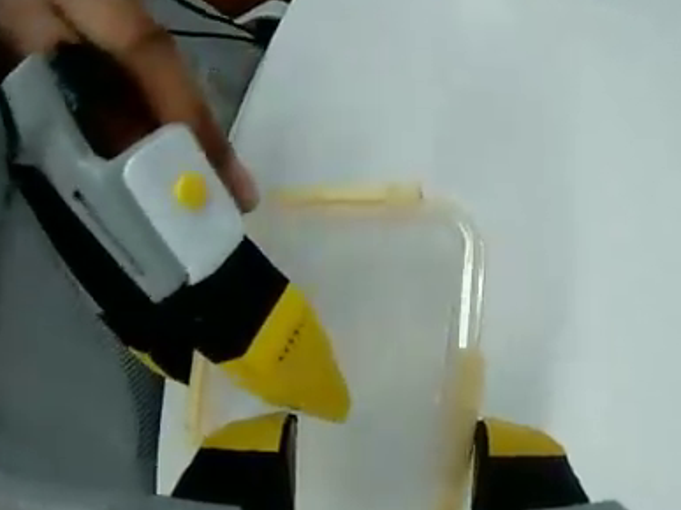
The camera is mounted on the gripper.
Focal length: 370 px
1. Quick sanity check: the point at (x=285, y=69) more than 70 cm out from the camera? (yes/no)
no
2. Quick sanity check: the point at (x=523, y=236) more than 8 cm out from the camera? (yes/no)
yes
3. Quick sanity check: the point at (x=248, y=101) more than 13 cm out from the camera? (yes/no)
yes
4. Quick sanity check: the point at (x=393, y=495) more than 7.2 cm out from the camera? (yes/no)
yes
